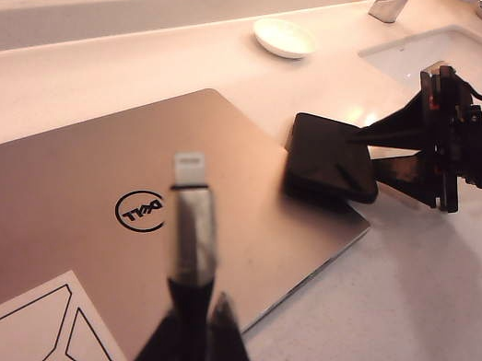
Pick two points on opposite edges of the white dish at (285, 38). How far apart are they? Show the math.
True span ≈ 9.9 cm
Edges: (253, 31), (314, 46)
Apparent span = √((314 - 253)² + (46 - 31)²) = 63 px
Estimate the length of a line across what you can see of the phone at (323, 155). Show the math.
True span ≈ 8.5 cm
Edges: (286, 146), (372, 168)
Apparent span = √((372 - 286)² + (168 - 146)²) = 89 px
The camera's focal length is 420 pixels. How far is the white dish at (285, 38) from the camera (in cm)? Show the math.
Distance = focal length × true span / apparent span = 420 × 9.9 / 63 = 66.0 cm
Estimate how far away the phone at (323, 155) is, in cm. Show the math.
Distance = focal length × true span / apparent span = 420 × 8.5 / 89 = 40.1 cm
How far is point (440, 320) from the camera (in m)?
0.335
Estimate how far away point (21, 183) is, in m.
0.309
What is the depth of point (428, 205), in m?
0.404
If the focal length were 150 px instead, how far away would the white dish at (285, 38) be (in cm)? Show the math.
Distance = focal length × true span / apparent span = 150 × 9.9 / 63 = 23.6 cm
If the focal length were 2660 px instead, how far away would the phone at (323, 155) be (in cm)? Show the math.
Distance = focal length × true span / apparent span = 2660 × 8.5 / 89 = 254.0 cm
